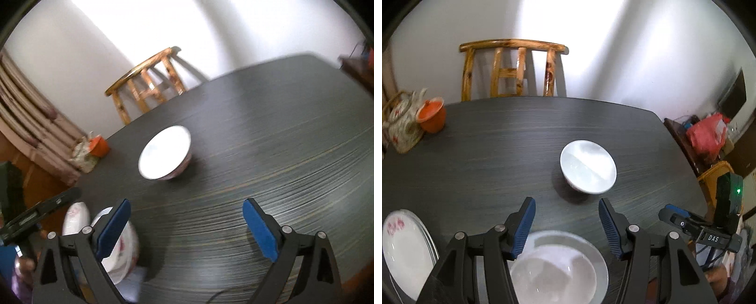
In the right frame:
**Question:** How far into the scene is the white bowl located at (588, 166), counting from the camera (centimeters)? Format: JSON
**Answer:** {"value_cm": 30.2}

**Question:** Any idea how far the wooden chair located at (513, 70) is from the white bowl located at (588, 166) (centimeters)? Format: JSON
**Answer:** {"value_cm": 44.1}

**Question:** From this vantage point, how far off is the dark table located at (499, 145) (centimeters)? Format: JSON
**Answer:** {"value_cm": 29.0}

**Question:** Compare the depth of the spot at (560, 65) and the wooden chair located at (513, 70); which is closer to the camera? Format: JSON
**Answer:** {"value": "wooden chair located at (513, 70)"}

